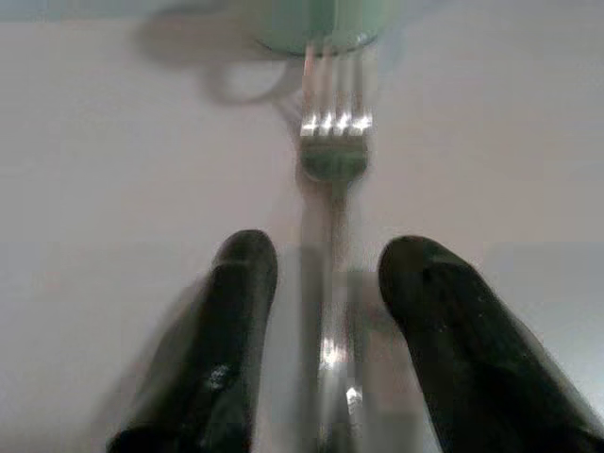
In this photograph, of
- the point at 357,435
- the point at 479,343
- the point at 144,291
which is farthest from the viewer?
the point at 144,291

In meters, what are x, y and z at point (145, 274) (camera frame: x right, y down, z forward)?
(-0.047, 0.016, 0.115)

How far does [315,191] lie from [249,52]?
0.316 feet

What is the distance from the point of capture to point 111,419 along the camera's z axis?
0.09m

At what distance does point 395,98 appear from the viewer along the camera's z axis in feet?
0.52

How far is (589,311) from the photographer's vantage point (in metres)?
0.10

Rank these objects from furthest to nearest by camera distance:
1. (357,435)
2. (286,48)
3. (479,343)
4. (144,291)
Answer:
(286,48) → (144,291) → (357,435) → (479,343)

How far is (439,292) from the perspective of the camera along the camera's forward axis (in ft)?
0.24

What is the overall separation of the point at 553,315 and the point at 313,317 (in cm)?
6.4

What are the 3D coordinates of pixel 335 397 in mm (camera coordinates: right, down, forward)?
(8, 43, 93)

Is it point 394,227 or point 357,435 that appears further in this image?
point 394,227

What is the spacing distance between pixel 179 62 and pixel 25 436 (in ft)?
0.53

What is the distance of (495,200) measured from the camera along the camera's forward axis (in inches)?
4.91

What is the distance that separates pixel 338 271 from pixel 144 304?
0.06 meters

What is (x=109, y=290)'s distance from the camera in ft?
0.37

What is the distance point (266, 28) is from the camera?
0.17 meters

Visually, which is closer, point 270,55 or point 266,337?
point 266,337

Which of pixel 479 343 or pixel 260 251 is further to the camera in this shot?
pixel 260 251

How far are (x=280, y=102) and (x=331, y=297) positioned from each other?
9.1 cm

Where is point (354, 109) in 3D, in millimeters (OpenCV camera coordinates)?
(21, -44, 152)

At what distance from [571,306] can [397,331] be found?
0.05 metres

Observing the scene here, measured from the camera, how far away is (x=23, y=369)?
0.329 feet

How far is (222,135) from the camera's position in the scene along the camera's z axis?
153 millimetres
